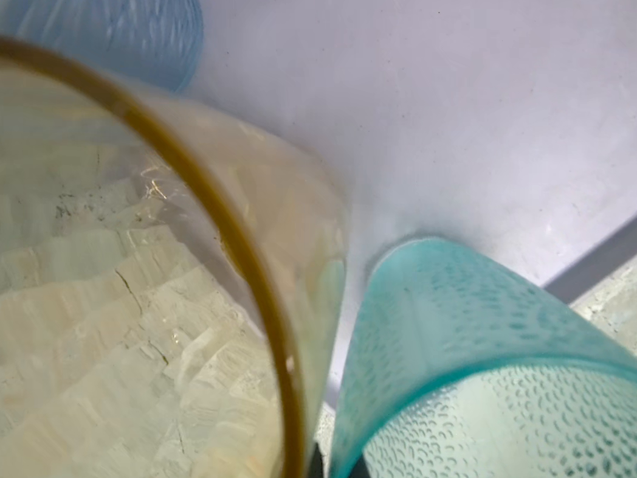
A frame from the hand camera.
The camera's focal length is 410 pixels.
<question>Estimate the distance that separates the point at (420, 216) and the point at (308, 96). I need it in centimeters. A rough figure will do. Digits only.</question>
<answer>7</answer>
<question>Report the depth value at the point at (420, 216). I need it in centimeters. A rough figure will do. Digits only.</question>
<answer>18</answer>
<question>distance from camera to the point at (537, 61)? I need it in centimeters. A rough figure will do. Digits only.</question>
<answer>15</answer>
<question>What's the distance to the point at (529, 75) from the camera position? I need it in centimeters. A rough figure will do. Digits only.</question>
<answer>15</answer>
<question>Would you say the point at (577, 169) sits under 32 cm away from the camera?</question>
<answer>Yes</answer>
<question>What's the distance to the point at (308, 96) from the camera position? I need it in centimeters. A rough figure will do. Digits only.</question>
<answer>17</answer>
